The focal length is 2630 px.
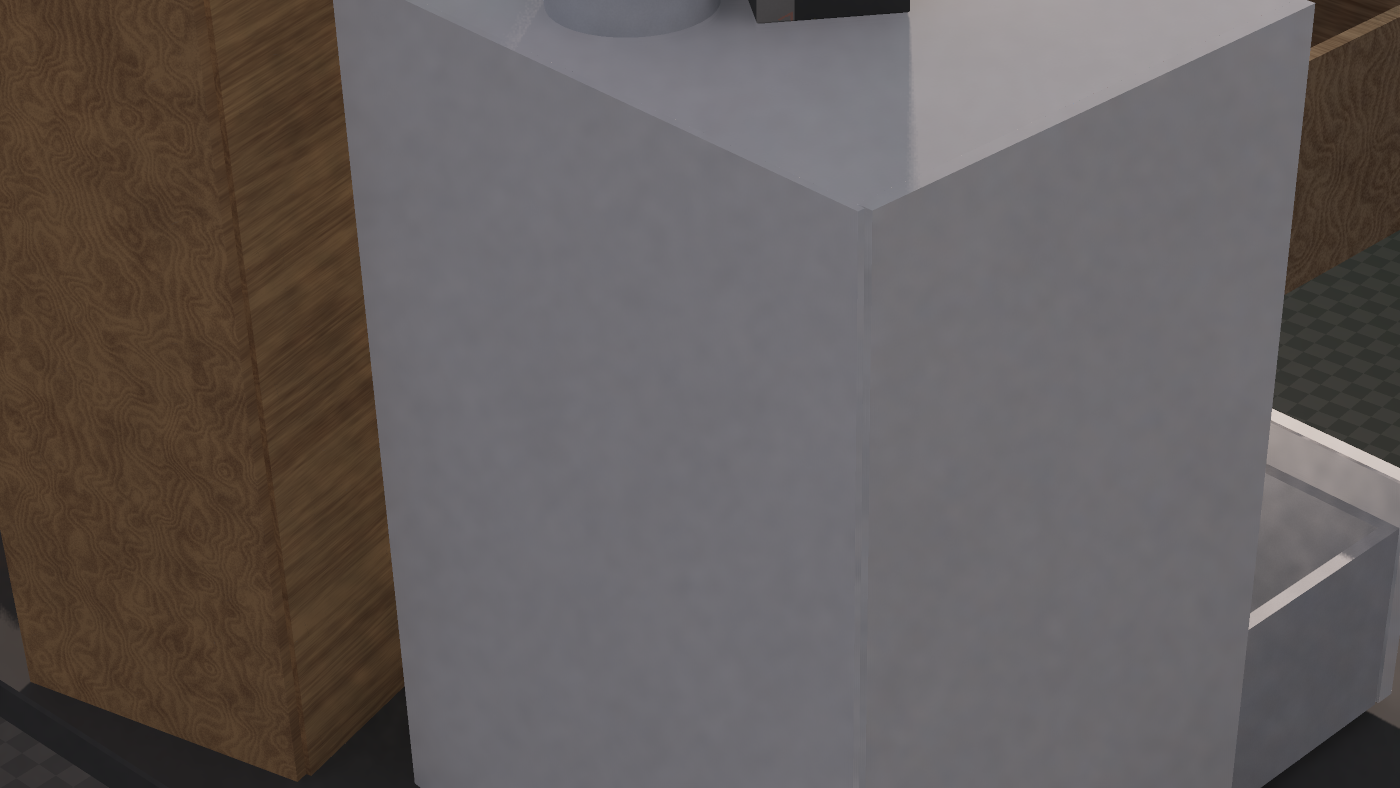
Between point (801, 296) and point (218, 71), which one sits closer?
point (801, 296)

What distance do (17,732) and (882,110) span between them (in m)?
1.665

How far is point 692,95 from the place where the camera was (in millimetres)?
1048

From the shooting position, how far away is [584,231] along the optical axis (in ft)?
3.608

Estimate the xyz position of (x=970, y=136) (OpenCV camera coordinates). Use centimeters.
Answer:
(10.4, -9.9, 101.1)

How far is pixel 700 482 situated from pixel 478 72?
0.648 ft

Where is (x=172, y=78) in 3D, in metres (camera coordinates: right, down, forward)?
(-0.244, -0.146, 1.215)

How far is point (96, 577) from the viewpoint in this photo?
142.6 cm

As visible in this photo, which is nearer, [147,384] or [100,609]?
[147,384]

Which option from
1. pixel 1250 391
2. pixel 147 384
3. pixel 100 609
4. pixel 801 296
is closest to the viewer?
pixel 801 296

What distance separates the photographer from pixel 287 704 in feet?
4.581

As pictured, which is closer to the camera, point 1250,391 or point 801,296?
point 801,296

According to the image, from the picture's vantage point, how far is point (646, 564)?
3.809 ft

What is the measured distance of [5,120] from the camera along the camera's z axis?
1.286 meters

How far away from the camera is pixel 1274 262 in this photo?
45.97 inches

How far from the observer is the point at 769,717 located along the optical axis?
3.716ft

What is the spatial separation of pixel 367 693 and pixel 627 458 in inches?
14.96

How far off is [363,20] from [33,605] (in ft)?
1.538

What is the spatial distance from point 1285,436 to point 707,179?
51.9 cm

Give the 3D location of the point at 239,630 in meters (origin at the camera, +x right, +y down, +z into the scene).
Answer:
(-0.243, 0.125, 1.386)

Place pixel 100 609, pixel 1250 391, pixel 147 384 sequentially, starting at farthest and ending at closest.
1. pixel 100 609
2. pixel 147 384
3. pixel 1250 391

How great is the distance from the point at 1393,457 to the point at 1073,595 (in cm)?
175.6

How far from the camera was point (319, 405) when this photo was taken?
4.422 feet
